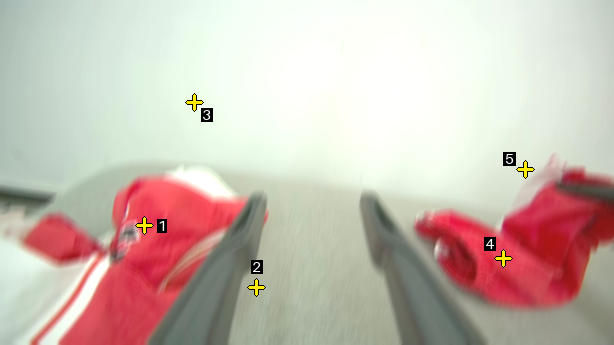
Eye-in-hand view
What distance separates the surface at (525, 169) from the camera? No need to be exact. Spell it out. Seventy-five centimetres
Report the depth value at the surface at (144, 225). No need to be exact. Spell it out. Seventeen centimetres
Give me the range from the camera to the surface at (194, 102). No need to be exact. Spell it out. Fifty-nine centimetres
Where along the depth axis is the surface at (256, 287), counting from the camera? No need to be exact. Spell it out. Twenty-two centimetres
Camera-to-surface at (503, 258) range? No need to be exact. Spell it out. Twenty-four centimetres
